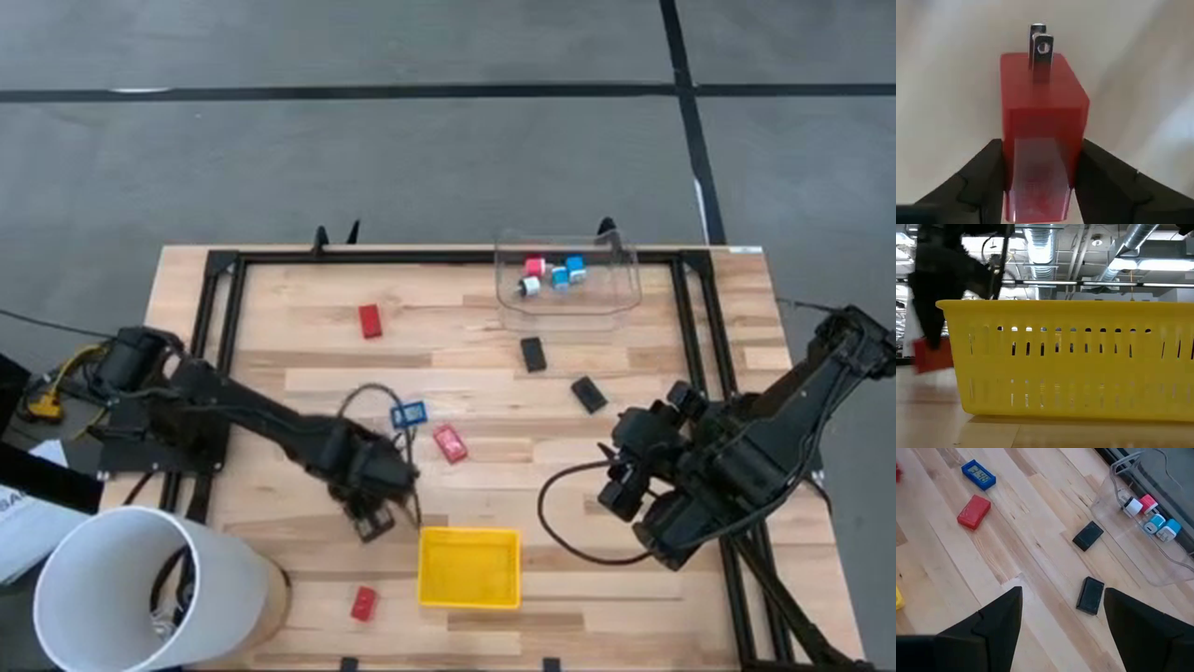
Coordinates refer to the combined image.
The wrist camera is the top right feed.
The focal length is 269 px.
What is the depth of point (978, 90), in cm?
13.6
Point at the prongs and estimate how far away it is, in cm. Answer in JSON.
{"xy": [1043, 49], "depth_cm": 9.3}
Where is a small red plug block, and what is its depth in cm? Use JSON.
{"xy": [1041, 118], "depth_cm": 8.4}
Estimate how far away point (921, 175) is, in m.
0.15
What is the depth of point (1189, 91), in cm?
14.4
